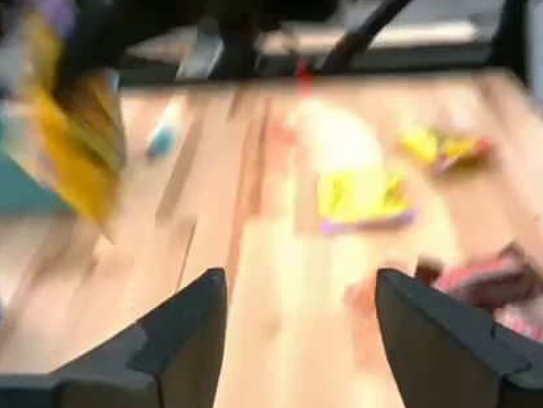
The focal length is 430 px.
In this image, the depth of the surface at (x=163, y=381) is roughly 0.06 m.
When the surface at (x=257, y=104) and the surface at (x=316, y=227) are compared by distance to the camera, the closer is the surface at (x=316, y=227).
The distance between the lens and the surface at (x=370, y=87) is 0.56 m.
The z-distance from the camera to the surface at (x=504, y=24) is 0.54 m.
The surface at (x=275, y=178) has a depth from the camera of 0.43 m.
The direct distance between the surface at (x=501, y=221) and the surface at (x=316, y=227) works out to 0.15 m.
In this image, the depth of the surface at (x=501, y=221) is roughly 0.36 m.
